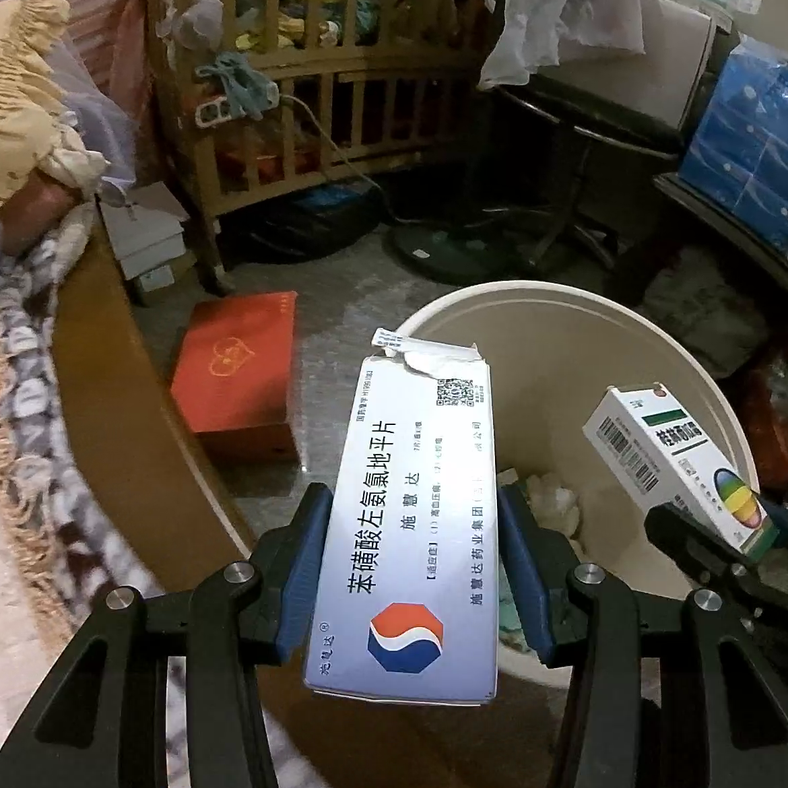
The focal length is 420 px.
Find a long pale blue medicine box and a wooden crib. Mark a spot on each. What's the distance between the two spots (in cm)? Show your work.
Long pale blue medicine box: pixel (413, 536), depth: about 10.4 cm
Wooden crib: pixel (312, 78), depth: about 66.7 cm
Gap in the image plane: about 73.7 cm
Depth gap = 66.7 - 10.4 = 56.3 cm
Distance = sqrt(gap in the image plane^2 + depth gap^2) = sqrt(73.7^2 + 56.3^2) = 92.7 cm
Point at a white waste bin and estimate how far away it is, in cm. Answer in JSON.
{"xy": [642, 334], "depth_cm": 28.3}
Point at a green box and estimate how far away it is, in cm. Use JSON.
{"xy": [675, 462], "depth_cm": 14.1}
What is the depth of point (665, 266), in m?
0.750
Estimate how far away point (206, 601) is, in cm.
6.6
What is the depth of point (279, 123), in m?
0.708
